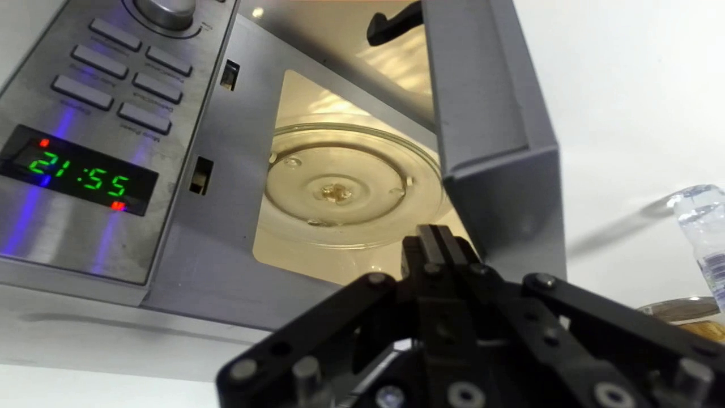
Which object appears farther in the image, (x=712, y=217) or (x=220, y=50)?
(x=712, y=217)

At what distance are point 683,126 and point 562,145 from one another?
0.405 feet

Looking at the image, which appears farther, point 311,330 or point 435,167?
point 435,167

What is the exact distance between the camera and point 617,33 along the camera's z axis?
0.338m

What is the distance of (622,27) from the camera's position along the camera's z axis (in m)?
0.333

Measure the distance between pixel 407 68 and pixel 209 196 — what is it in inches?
9.24

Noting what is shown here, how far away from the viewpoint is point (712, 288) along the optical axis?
0.491m

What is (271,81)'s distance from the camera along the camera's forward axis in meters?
0.303

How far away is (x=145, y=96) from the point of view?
20.1 cm

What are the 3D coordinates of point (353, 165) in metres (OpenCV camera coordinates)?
(-0.003, -0.043, 0.429)

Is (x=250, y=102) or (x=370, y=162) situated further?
(x=370, y=162)

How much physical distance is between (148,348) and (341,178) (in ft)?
0.853

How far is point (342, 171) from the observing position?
440 mm

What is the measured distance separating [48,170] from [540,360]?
190 millimetres

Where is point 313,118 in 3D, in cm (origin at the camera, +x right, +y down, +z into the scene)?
(-4.1, -8.2, 37.0)

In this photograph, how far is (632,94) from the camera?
0.397 meters

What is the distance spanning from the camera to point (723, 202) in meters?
0.526

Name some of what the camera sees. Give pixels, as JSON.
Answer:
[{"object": "glass turntable", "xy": [357, 185]}, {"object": "black latch hook", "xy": [393, 23]}, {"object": "door", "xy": [481, 85]}]
